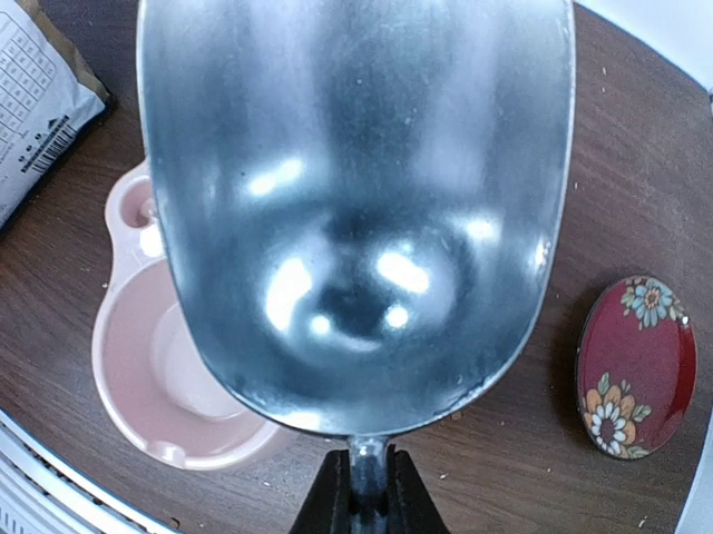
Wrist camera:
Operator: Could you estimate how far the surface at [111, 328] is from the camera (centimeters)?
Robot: 20.3 cm
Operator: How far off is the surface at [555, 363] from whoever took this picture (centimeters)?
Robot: 26.3 cm
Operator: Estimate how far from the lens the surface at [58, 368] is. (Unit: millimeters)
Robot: 233 mm
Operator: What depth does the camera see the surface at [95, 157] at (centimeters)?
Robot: 27.5 cm
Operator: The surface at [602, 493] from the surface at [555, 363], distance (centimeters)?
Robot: 13.6 cm
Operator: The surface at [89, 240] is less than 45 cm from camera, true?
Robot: Yep
